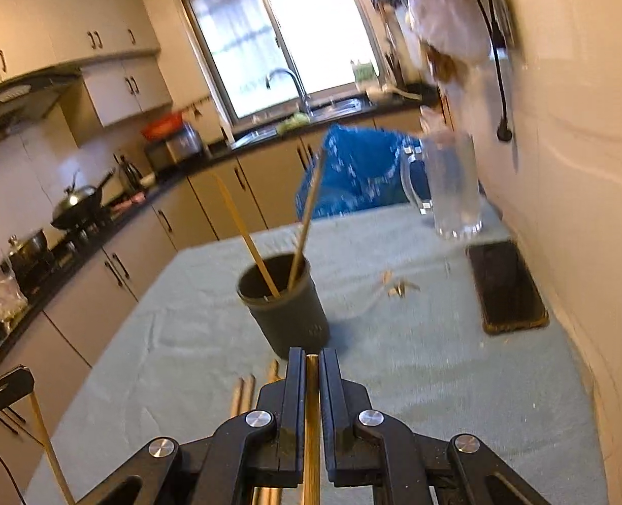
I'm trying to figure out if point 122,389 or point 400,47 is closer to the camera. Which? point 122,389
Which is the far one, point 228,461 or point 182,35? point 182,35
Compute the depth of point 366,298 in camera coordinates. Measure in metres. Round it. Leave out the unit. 0.40
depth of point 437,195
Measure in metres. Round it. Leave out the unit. 0.44
